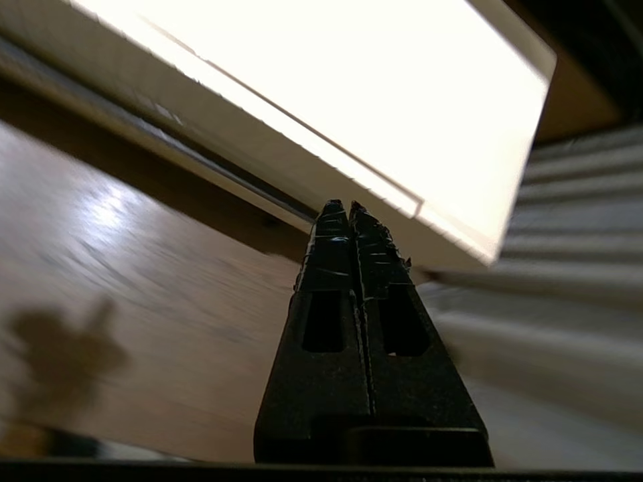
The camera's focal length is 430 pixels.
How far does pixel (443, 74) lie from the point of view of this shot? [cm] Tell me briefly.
The distance between the lens and pixel (443, 74) is 49.3 cm.
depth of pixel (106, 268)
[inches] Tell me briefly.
From the viewpoint of this photo, pixel (106, 268) is 27.6 in away.
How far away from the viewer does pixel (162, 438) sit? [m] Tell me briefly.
Seen from the camera, pixel (162, 438) lies at a depth of 0.720 m.
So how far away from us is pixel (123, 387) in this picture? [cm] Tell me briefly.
The camera sees pixel (123, 387) at a depth of 69.9 cm.
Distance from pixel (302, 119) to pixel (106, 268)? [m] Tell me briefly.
Straight-line distance, pixel (106, 268) to pixel (302, 119): 0.479 m.
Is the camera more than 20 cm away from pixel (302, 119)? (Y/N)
Y.
